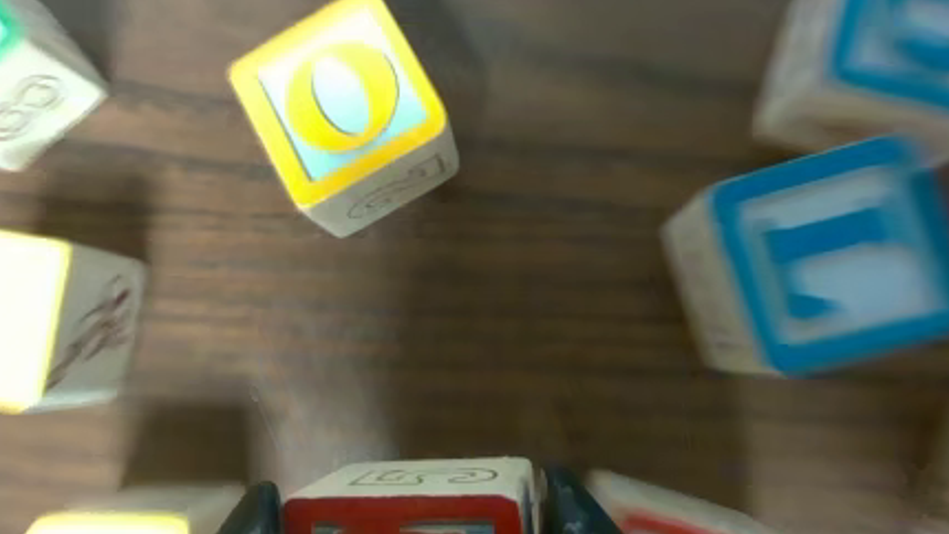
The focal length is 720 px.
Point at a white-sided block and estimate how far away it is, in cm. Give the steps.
Position in the image: (824, 279)
Edge pixels: (789, 161), (847, 362)
Span in the image = √((847 − 789)² + (362 − 161)²) = 209 px
Real span ≈ 3.1 cm
Distance from the camera = focal length × real span / span in the image = 720 × 3.1 / 209 = 10.7 cm
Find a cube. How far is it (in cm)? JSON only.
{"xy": [18, 303], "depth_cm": 12.6}
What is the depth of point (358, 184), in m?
0.12
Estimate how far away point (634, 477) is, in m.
0.14
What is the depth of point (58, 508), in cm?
15.3
